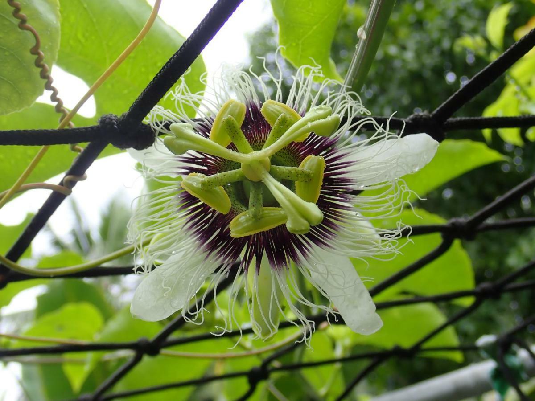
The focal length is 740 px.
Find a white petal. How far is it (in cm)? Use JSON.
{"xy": [391, 158], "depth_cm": 16.6}
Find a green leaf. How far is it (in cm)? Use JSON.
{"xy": [412, 251], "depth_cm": 26.1}
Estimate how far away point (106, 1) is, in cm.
19.2
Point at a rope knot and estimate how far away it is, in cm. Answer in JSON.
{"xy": [126, 133], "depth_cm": 15.3}
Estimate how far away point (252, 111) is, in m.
0.18
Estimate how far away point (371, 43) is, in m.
0.17
